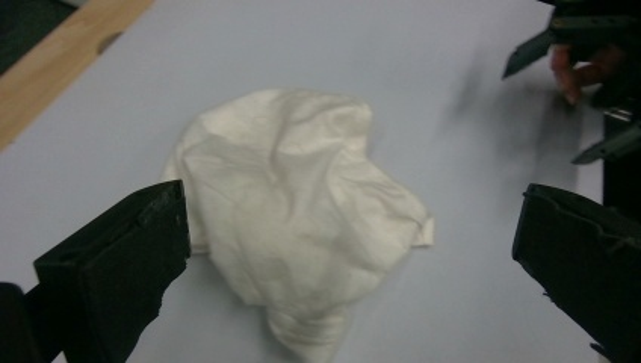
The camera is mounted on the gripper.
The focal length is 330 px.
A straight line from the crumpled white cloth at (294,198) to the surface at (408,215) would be 10 cm long.
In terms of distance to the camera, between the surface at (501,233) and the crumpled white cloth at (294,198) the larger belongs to the surface at (501,233).
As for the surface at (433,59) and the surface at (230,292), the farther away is the surface at (433,59).
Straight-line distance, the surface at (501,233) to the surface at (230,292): 22 cm.
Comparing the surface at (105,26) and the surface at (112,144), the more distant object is the surface at (105,26).
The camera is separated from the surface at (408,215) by 27 cm.
